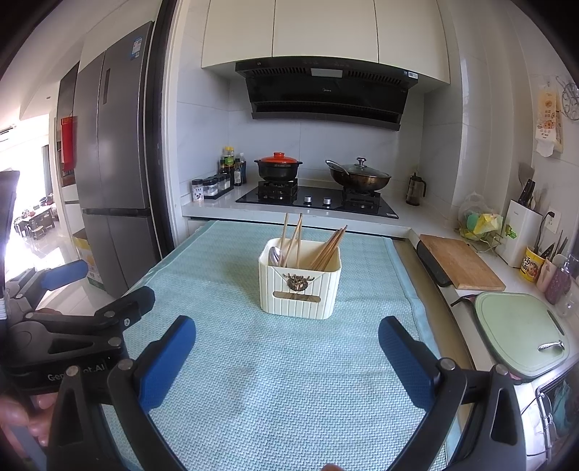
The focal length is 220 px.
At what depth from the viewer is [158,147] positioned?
0.774 metres

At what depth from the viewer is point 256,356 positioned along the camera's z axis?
37.3 cm

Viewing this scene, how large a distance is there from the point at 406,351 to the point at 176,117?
108.4 cm

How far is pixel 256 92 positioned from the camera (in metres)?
1.016

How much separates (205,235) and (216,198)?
12.77 inches

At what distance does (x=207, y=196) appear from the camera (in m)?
1.058

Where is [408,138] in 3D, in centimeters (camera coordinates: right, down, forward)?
(77.0, -70.4, 111.8)

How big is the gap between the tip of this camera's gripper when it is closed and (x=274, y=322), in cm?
34.6

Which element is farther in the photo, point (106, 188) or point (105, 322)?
point (106, 188)

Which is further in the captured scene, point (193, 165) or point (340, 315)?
point (193, 165)

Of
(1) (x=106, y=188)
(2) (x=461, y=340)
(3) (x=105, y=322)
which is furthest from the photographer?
(1) (x=106, y=188)

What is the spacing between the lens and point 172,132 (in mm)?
771

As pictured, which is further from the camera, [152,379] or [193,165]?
[193,165]

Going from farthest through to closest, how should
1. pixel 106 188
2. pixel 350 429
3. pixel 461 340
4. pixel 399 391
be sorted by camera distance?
pixel 106 188 > pixel 461 340 > pixel 399 391 > pixel 350 429

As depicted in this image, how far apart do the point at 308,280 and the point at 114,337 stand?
36.1 cm

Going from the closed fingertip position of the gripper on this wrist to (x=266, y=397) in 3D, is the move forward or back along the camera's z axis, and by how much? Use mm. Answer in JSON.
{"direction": "forward", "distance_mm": 172}

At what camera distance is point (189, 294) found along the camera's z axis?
0.517m

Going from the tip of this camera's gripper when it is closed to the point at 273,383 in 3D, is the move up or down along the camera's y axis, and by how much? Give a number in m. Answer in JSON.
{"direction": "down", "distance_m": 0.185}

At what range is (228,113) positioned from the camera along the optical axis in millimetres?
1238

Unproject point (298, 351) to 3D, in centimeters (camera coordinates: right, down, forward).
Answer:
(2.2, 18.7, 38.6)

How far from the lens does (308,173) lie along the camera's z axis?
136.1 centimetres

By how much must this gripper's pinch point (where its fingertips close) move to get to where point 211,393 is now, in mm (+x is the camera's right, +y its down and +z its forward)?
(-124, 199, 168)

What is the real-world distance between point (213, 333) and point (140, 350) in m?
0.167

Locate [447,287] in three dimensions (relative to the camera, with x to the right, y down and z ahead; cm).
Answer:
(43.4, 9.8, 47.8)

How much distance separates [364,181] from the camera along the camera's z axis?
0.951m

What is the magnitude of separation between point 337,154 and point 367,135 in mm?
235

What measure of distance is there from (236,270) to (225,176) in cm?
75.2
